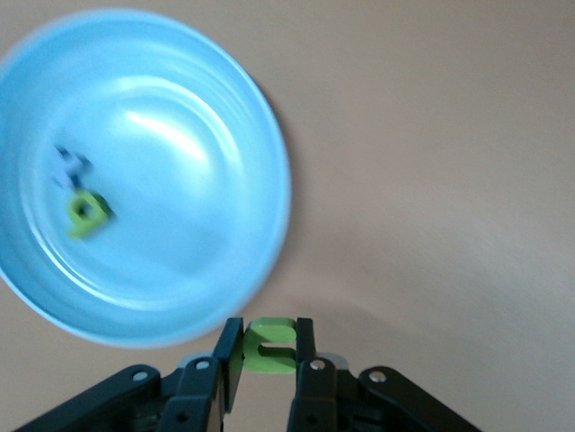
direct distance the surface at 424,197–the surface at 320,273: 8.3 cm.
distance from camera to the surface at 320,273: 23.2 cm.
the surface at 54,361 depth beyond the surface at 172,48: 4.6 cm.
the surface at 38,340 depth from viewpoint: 25.0 cm.
